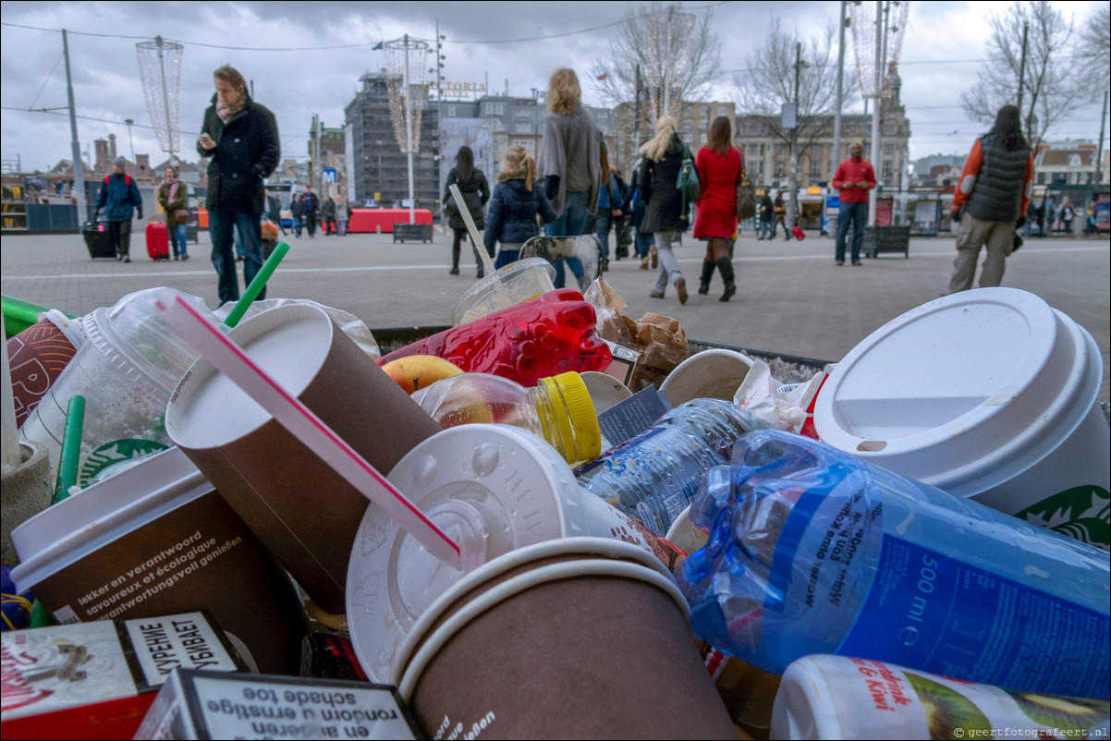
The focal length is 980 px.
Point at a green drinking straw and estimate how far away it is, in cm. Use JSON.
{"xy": [70, 449], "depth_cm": 44.8}
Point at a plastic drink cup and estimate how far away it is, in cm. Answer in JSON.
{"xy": [478, 517], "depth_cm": 33.8}
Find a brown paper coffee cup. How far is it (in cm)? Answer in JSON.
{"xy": [279, 456], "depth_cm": 34.7}
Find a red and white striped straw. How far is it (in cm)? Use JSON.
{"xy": [303, 424], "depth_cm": 30.4}
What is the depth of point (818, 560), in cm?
34.4
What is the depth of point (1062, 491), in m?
0.404
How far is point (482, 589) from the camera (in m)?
0.310
